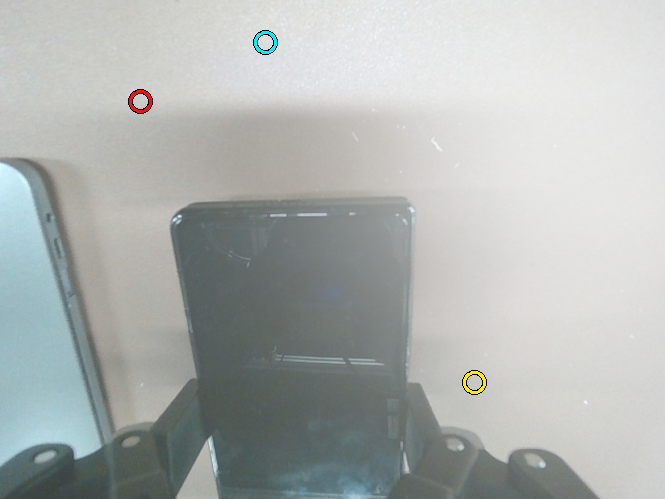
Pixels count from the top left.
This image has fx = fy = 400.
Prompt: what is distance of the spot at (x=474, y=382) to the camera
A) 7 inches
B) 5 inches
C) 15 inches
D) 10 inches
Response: A) 7 inches

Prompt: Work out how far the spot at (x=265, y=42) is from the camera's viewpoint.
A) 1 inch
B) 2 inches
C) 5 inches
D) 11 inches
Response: C) 5 inches

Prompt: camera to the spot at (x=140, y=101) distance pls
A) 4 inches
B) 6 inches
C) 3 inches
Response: B) 6 inches

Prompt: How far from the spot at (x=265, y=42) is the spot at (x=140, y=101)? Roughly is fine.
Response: 2 inches

